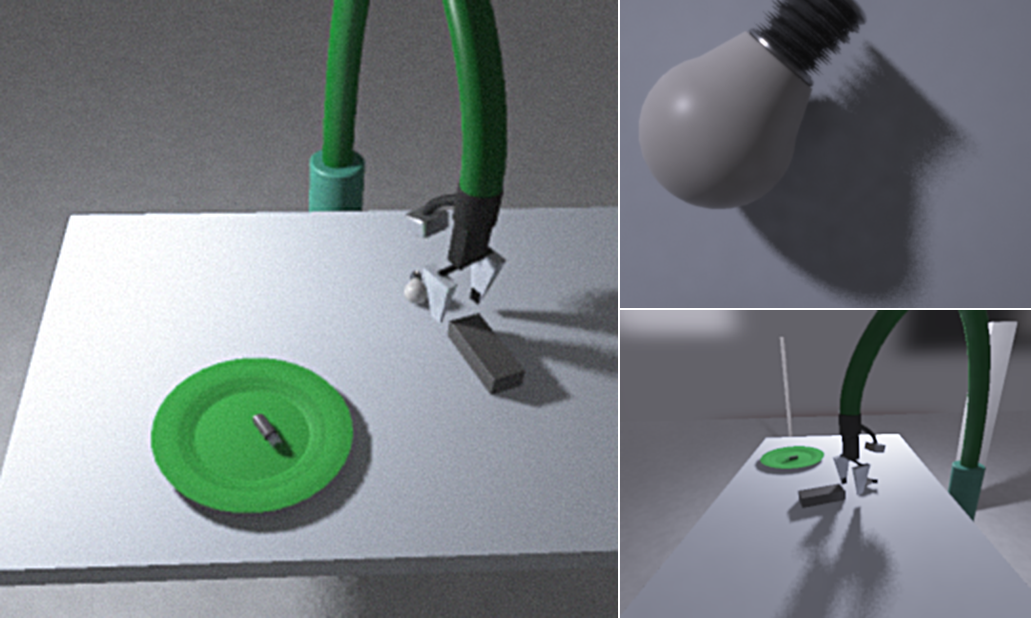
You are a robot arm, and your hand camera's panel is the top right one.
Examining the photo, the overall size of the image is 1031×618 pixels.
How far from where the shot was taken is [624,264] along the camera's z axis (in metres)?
0.109

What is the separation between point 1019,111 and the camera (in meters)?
0.104

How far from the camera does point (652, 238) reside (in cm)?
10.7

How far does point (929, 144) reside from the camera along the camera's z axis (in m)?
0.105

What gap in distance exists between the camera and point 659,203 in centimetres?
10.6

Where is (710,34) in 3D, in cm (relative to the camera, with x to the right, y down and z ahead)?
(-2.7, -2.8, 9.9)

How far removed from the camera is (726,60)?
0.077 meters

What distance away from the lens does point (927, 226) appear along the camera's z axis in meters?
0.108

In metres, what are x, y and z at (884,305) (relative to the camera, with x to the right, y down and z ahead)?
(0.016, 0.041, 0.112)

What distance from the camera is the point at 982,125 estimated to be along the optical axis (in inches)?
4.10

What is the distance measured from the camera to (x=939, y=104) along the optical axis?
10.3 cm
